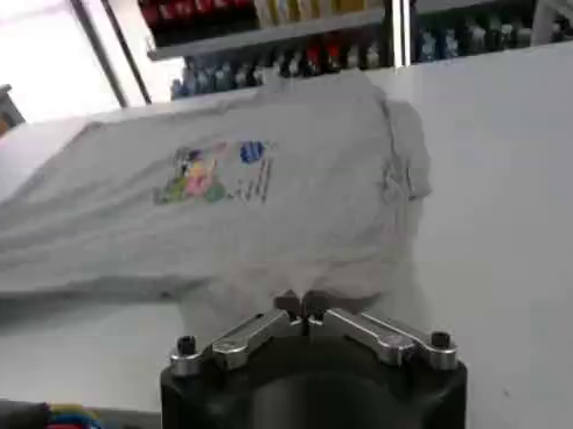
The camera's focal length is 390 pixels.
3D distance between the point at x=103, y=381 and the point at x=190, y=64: 1.4 m
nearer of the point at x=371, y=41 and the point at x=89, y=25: The point at x=371, y=41
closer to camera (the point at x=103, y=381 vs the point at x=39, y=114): The point at x=103, y=381
